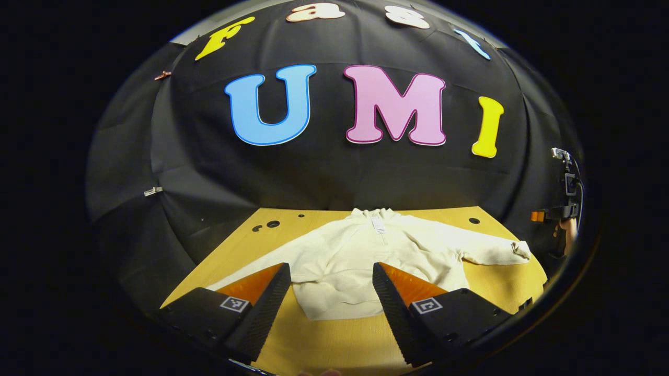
What depth would a depth sensor at the camera report for pixel (x=234, y=144), in inches? Answer: 21.4 in
Give me the direct distance from pixel (x=269, y=81) to pixel (x=291, y=133). (Unit: inches) Answer: 9.3 in
which is deeper pixel (x=419, y=160) or pixel (x=281, y=182) Answer: pixel (x=281, y=182)
Pixel (x=291, y=133) vs pixel (x=272, y=168): is the first one farther from the camera? Yes or no? Answer: no
Distance between pixel (x=281, y=182) and pixel (x=234, y=144) please
(Unit: inches) Answer: 10.2 in
If I'm looking through this camera, how far away is pixel (x=308, y=139), in inches? Answer: 20.5 in
I'd like the distance from the camera to pixel (x=269, y=81). (Unit: inches) Answer: 16.2 in
